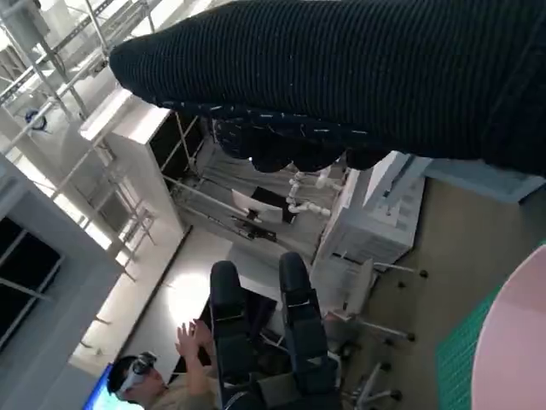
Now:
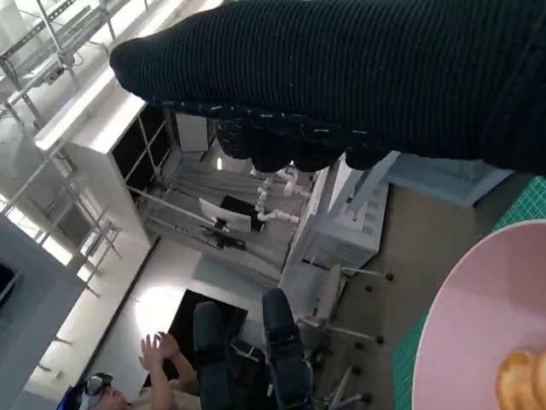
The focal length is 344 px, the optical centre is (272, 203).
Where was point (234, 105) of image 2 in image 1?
on the gripper
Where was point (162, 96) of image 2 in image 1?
on the gripper
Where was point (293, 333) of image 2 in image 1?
moved
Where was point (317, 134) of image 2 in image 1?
on the gripper
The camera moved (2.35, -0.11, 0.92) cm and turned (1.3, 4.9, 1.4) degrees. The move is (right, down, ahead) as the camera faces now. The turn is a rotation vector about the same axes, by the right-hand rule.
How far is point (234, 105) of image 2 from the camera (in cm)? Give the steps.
In image 1: it moves with the camera, so can't triangulate
Depth ≈ 7.4 cm
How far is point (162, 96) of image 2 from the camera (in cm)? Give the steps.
In image 1: it moves with the camera, so can't triangulate
Depth ≈ 7.8 cm
